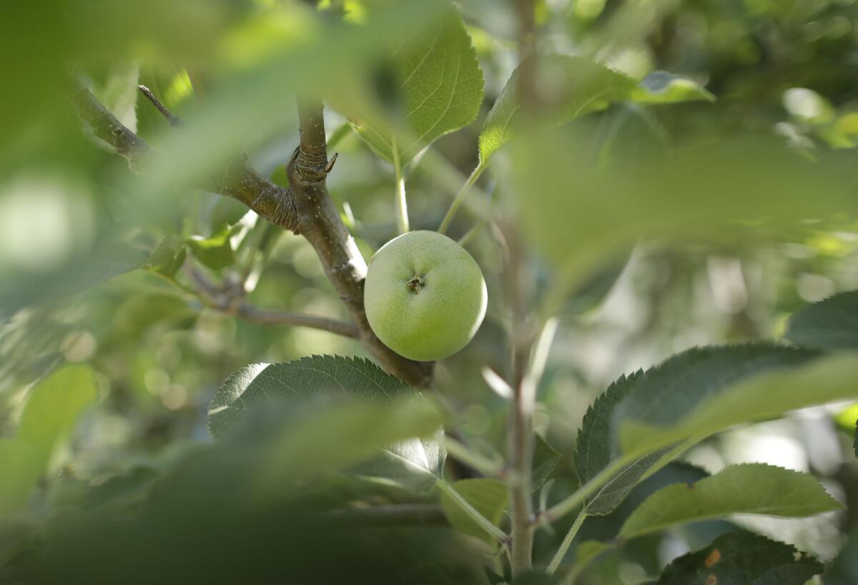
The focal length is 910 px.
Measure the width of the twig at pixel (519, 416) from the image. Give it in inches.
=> Approximately 0.3 in.
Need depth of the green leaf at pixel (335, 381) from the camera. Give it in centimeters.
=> About 29.6 cm from the camera.
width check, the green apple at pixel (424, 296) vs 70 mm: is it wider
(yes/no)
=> no
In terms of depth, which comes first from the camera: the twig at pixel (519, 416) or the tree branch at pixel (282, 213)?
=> The twig is nearer.
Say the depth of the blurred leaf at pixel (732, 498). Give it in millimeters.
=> About 278 mm from the camera.
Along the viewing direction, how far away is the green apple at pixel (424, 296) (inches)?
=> That's 11.5 in.
